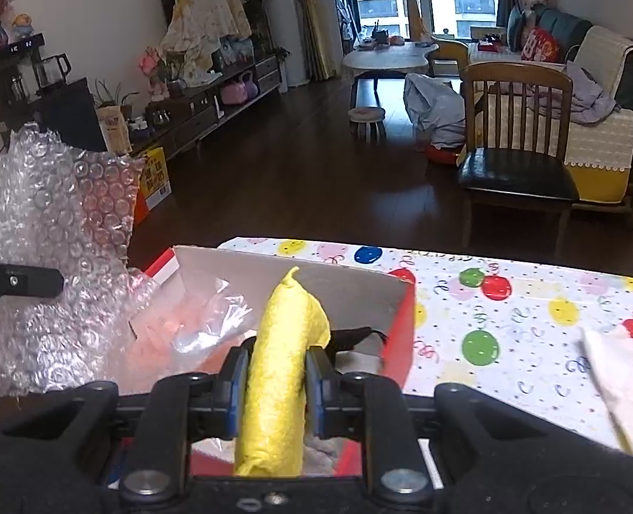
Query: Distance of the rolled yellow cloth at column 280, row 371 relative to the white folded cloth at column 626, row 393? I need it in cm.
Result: The distance is about 40.3 centimeters.
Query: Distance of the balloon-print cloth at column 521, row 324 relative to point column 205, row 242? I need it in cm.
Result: The distance is about 185.2 centimeters.
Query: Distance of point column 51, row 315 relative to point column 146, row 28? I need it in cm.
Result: The distance is about 326.1 centimeters.
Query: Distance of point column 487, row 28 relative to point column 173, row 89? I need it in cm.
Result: The distance is about 312.8 centimeters.
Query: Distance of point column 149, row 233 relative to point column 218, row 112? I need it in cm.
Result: The distance is about 147.2 centimeters.
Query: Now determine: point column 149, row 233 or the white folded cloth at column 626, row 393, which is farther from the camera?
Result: My answer is point column 149, row 233.
